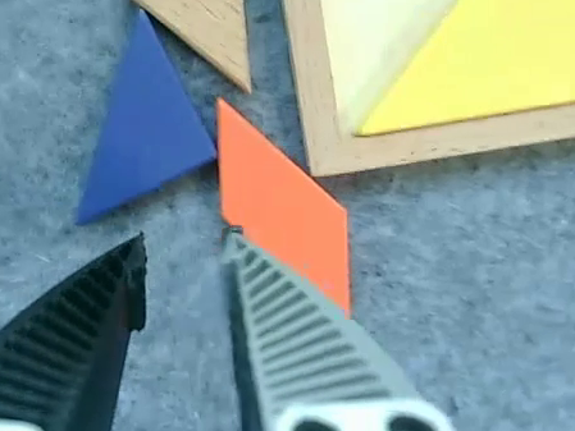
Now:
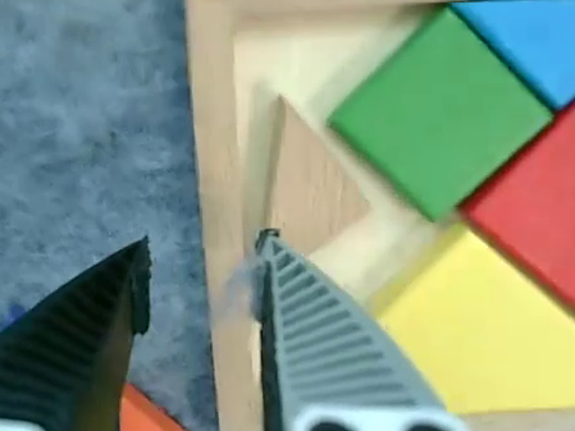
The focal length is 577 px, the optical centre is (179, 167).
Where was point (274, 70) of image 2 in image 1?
out of view
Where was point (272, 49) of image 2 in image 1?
out of view
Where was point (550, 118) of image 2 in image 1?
out of view
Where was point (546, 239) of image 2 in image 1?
out of view
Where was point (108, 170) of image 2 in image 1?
out of view
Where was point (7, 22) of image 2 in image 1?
out of view
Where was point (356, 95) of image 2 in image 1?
out of view
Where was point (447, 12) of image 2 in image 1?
out of view
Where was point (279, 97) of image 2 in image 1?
out of view
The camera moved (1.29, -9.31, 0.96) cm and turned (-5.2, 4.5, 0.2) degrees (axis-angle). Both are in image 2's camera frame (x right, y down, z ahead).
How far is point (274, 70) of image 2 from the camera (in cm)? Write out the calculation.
Same point in image 1: out of view, so can't triangulate
Estimated depth ~ 13.8 cm
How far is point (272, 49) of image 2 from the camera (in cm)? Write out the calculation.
Same point in image 1: out of view, so can't triangulate
Estimated depth ~ 13.7 cm
